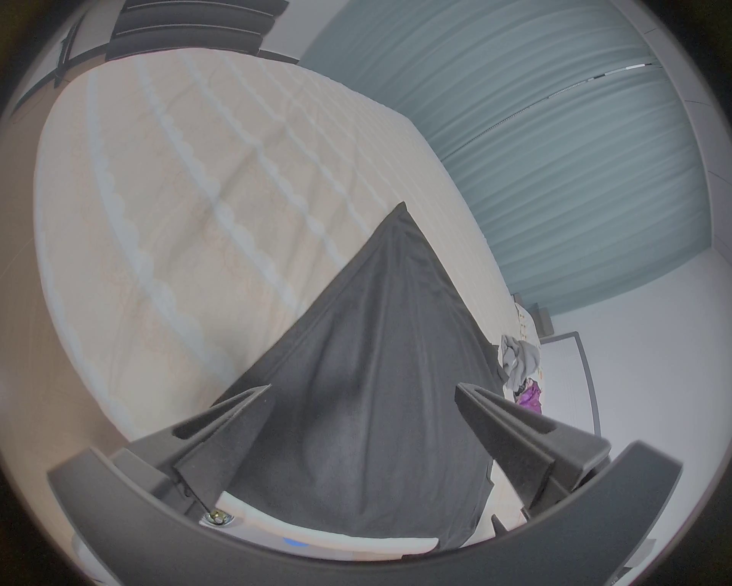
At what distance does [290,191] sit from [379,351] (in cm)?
19.8

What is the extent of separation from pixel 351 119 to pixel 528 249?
5.367 ft

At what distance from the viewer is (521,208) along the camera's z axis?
1154 millimetres

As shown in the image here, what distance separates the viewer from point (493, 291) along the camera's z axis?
0.772 m

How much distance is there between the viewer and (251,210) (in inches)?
6.16

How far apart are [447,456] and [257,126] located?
1.726ft

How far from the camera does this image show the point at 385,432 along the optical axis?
0.179m

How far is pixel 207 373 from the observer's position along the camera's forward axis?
0.341 feet

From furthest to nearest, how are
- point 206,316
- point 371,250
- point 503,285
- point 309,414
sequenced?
point 503,285
point 371,250
point 309,414
point 206,316

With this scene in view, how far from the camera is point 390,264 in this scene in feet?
0.866

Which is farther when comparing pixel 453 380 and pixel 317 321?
pixel 453 380

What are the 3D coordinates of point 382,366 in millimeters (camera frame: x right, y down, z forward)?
(20, 79, 205)

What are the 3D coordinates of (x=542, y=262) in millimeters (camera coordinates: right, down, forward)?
(1476, -251, 1290)

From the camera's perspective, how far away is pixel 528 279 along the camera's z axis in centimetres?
143.9

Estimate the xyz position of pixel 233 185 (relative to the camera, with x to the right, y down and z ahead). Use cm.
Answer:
(-12.0, -9.9, 14.8)

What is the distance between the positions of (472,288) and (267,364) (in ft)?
1.830

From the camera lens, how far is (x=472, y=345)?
39.5 cm

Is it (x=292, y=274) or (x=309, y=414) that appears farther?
(x=292, y=274)

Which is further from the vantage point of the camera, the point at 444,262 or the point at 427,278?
the point at 444,262

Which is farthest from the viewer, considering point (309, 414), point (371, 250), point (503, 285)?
point (503, 285)

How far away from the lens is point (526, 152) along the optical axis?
925 mm

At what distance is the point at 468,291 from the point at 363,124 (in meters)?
0.512

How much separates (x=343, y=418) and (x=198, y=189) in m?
0.234
